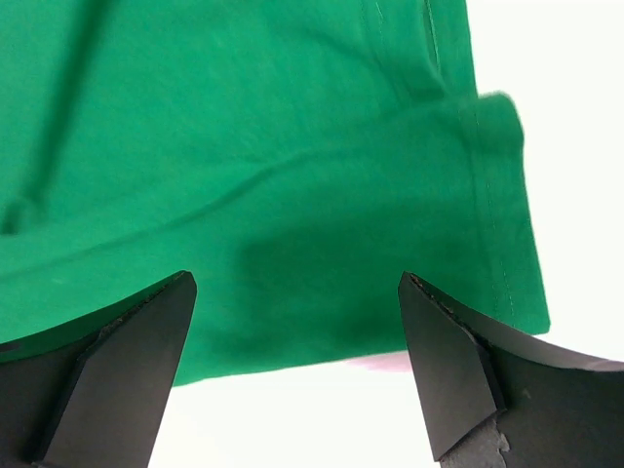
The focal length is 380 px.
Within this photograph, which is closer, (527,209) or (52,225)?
(527,209)

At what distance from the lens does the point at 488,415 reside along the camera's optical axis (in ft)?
0.249

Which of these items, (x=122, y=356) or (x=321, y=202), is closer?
(x=122, y=356)

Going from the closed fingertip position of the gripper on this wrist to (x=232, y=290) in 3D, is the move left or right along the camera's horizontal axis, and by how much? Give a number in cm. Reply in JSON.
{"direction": "left", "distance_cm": 3.4}

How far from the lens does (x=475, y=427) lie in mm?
82

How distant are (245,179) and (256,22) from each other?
0.210 feet

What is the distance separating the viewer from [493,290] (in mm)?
178

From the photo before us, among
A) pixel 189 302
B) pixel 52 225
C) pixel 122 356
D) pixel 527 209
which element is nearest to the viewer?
pixel 122 356

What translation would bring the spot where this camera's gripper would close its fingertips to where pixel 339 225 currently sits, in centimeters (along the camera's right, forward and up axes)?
(1.9, 2.7, 2.3)

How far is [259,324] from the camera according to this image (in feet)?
0.652

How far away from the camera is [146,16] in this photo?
0.155m

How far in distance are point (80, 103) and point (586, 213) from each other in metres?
0.228

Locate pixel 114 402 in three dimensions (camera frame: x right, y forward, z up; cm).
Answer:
(-4.7, 9.0, -3.9)

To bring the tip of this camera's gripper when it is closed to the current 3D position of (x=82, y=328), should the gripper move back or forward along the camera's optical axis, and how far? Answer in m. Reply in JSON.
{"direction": "back", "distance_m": 0.061}

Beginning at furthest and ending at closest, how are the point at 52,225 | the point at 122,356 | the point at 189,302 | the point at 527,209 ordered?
the point at 52,225
the point at 527,209
the point at 189,302
the point at 122,356

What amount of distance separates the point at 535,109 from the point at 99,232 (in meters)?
0.207

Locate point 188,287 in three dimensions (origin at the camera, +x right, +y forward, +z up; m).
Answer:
(-0.047, 0.144, -0.018)

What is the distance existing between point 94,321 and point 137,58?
12.0 cm

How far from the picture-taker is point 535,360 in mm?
69

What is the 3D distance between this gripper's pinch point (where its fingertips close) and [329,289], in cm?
4.1

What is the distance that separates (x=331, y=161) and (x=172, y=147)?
72mm

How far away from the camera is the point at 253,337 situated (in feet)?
0.663

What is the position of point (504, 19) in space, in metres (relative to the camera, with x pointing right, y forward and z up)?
(0.072, 0.142, 0.083)

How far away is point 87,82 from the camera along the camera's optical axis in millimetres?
167

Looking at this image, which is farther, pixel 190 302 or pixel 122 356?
pixel 190 302

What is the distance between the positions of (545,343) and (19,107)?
223mm

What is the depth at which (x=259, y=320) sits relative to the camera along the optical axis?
0.198m
